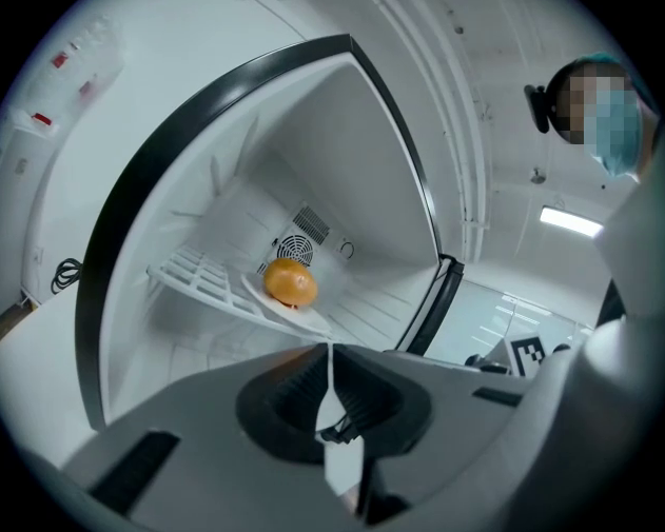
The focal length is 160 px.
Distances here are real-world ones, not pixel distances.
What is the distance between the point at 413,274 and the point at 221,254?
0.39 m

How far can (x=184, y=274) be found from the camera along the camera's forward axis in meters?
0.11

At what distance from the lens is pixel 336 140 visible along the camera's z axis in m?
0.18

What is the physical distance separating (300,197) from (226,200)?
0.463ft

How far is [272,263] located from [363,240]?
0.26 meters

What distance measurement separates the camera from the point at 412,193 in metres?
0.19

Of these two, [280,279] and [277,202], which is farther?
[277,202]

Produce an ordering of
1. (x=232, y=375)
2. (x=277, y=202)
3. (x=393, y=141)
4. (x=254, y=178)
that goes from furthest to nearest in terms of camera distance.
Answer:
(x=277, y=202)
(x=254, y=178)
(x=393, y=141)
(x=232, y=375)

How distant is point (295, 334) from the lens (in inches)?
6.64

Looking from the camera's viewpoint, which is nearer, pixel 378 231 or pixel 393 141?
pixel 393 141

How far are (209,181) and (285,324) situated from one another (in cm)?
15.4

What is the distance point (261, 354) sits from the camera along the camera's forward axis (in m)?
0.34

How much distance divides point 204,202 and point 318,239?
0.24m

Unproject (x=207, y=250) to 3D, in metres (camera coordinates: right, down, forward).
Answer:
(-0.211, -0.027, 0.227)

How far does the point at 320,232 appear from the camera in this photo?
0.36 metres

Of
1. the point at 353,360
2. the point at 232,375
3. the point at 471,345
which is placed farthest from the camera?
the point at 471,345

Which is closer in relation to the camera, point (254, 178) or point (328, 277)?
point (254, 178)

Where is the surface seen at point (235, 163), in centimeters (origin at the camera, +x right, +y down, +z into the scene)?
(-10.0, -10.6, 13.3)

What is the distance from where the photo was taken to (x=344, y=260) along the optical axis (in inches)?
16.69

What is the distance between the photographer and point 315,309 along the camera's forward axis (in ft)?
1.34

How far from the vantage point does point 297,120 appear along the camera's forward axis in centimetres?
16.4

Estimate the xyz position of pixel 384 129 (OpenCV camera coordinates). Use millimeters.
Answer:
(55, -146, 134)

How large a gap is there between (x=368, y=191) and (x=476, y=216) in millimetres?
2273
